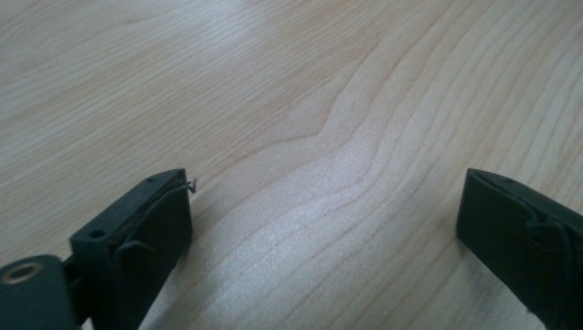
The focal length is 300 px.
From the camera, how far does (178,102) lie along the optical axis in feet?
0.40

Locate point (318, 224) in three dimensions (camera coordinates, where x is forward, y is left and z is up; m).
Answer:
(0.100, -0.009, -0.020)

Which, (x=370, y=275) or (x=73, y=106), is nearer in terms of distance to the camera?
(x=370, y=275)

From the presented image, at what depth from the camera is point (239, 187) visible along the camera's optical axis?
10.6 centimetres

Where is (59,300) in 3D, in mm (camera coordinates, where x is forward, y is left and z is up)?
(49, 39, -23)

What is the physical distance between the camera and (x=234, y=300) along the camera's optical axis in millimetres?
89

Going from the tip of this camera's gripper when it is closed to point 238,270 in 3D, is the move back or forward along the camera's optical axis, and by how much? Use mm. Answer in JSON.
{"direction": "back", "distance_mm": 21}

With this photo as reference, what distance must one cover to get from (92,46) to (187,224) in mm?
106

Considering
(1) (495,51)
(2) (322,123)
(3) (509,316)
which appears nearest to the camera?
(3) (509,316)

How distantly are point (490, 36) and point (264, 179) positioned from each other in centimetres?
13.1

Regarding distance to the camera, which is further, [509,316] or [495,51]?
[495,51]

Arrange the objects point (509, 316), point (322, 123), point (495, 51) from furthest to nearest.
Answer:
1. point (495, 51)
2. point (322, 123)
3. point (509, 316)

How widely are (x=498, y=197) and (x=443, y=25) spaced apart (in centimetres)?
11.0

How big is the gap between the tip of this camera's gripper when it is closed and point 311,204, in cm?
1.2

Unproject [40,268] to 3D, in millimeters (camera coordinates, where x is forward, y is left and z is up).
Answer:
(53, 45, -19)

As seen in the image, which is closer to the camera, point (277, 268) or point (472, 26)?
point (277, 268)

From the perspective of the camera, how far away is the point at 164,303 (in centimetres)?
8.8

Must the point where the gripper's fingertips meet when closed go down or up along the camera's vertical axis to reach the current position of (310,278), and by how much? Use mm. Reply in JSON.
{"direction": "down", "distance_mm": 28}

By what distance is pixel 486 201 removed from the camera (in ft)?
0.25

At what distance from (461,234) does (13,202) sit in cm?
15.2

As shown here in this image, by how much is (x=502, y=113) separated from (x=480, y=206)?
66mm

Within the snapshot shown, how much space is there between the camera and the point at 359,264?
9.4cm

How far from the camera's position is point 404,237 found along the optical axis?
3.87 inches

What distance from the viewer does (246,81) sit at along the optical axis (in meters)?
0.13

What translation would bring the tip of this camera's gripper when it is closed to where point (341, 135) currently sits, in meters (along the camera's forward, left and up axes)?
(0.003, -0.010, 0.019)

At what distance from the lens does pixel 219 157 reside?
11.1 centimetres

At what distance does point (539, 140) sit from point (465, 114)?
0.03 metres
